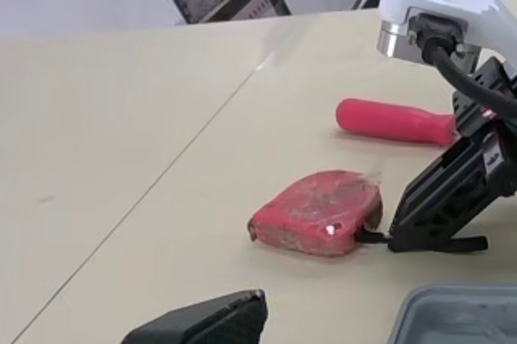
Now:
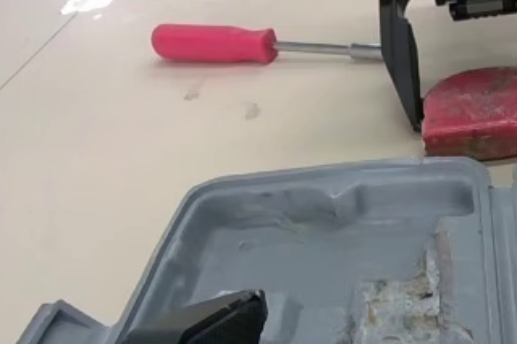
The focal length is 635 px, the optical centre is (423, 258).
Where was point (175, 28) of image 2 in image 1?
[359, 103]
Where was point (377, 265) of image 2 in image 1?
out of view
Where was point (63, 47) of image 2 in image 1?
[244, 106]
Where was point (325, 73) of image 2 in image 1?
hidden
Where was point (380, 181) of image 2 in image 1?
out of view
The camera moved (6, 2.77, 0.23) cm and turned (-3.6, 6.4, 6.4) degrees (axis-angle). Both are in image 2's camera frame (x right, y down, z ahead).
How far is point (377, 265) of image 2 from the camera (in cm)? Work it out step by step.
Same point in image 1: out of view, so can't triangulate
Estimated depth ≈ 23.7 cm
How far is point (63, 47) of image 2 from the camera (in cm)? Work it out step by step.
Same point in image 1: (244, 106)
Lens distortion: small
Corrected for the turn = (244, 106) rotated by (3.6, -6.4, -6.4) degrees = (142, 82)
Shift in x = 142 − 63 = 79 px
Pixels from centre = 142 − 423 = -281 px
Depth = (focal length × move right − pixels from centre × move ahead) / shift = (635 × 6 − (-281) × 0.23) / 79 = (3810 − (-64.63)) / 79 = 3874.63 / 79 = 49.0 cm
